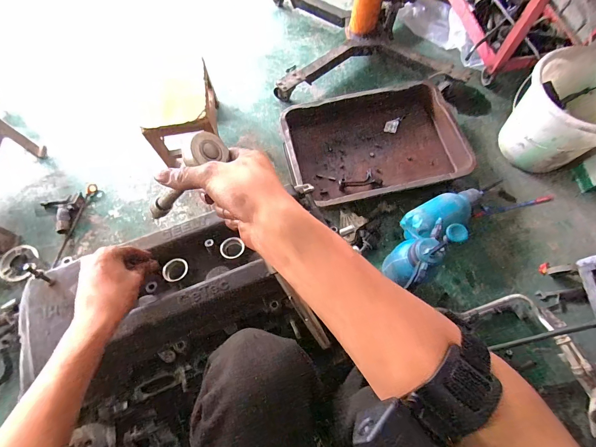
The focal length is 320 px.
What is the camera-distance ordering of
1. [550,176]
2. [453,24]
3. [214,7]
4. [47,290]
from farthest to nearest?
[214,7]
[453,24]
[550,176]
[47,290]

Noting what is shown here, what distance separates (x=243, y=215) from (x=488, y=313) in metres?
1.12

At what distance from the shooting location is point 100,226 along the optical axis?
3.782ft

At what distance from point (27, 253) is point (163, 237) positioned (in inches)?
37.30

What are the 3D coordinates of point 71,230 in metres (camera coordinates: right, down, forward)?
(-0.813, 0.027, 1.133)

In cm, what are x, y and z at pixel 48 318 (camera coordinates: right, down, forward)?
(-33.7, 12.8, 42.6)

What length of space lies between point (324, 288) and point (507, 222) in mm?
1251

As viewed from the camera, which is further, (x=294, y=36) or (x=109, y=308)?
(x=294, y=36)

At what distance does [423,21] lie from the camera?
1.55m

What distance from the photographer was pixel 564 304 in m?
1.11

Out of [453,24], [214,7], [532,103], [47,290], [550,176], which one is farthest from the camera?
[214,7]

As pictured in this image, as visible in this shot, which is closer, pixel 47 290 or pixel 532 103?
pixel 47 290

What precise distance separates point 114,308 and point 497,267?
123.6 centimetres

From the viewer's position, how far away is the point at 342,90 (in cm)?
145.4

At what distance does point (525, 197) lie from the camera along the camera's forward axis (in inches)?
56.06

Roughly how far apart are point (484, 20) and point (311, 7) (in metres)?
0.78

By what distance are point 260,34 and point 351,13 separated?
0.49m

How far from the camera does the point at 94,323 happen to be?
32.7 cm

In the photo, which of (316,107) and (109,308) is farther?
(316,107)

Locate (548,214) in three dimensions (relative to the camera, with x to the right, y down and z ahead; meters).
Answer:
(1.029, -0.036, 1.298)

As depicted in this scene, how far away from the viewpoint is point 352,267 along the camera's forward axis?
22.0 cm

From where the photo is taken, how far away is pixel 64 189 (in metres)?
1.24

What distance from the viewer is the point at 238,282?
0.45 meters
